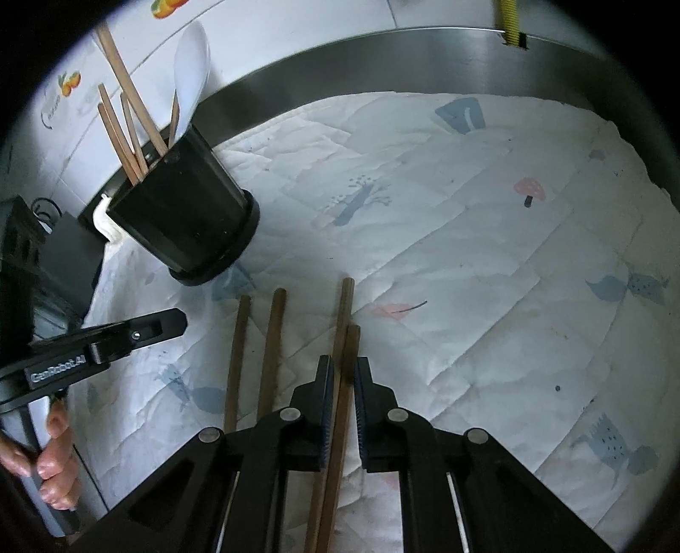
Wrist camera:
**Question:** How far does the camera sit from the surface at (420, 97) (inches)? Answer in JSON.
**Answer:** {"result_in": 7.5}

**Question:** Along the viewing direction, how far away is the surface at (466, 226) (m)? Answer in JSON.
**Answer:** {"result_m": 0.155}

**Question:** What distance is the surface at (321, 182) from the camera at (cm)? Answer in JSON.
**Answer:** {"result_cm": 22.2}

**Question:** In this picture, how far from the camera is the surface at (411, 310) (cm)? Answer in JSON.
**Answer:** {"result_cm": 14.2}

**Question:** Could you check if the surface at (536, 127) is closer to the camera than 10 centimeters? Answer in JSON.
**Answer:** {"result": false}

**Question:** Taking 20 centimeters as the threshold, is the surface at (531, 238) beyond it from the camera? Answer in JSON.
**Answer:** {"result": false}

